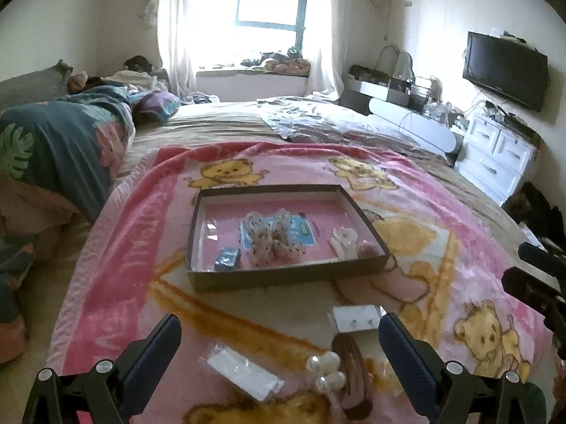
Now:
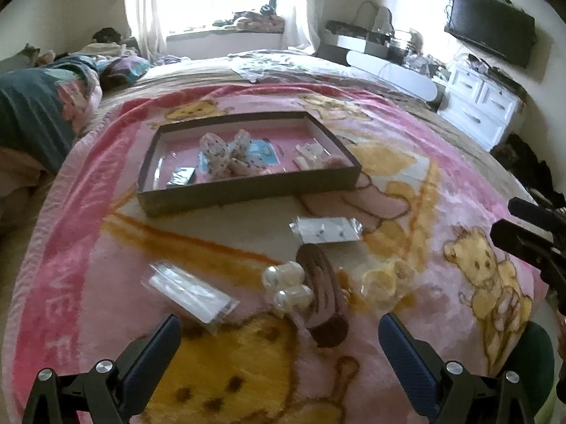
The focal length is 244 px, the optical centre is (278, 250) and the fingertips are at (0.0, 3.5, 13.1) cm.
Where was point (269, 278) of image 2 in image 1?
[312, 365]
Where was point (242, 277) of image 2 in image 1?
[286, 359]
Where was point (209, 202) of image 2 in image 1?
[254, 284]
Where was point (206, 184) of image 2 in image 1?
[253, 272]
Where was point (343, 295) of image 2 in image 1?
[369, 378]
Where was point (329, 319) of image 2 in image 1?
[359, 403]
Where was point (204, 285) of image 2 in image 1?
[254, 365]
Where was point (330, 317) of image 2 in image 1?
[360, 402]
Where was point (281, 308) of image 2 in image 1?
[320, 390]
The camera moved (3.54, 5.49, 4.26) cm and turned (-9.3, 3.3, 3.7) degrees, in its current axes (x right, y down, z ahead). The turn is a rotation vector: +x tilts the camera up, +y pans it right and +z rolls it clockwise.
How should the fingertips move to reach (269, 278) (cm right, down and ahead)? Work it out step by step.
In image 1: (312, 365)
Lens distortion: too large to triangulate
Depth by eye ≈ 19.9 cm
Right of the camera = (x - centre x) · depth / focal length = (269 - 278) · 19.9 / 244 = -0.7 cm
Down from the camera = (y - centre y) · depth / focal length = (278 - 250) · 19.9 / 244 = 2.3 cm
From the fingertips = (right, down, depth) - fingertips = (-0.7, 2.3, 19.9) - (0.0, 3.5, 13.1) = (-0.7, -1.2, 6.8) cm
Between the fingers? no
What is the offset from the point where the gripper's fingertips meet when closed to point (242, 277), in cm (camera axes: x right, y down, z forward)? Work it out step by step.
In image 1: (286, 359)
Lens distortion: too large to triangulate
Depth by eye ≈ 23.3 cm
Right of the camera = (x - centre x) · depth / focal length = (242 - 278) · 23.3 / 244 = -3.4 cm
Down from the camera = (y - centre y) · depth / focal length = (277 - 250) · 23.3 / 244 = 2.6 cm
From the fingertips = (right, down, depth) - fingertips = (-3.4, 2.6, 23.3) - (0.0, 3.5, 13.1) = (-3.4, -0.9, 10.2) cm
Between the fingers? no
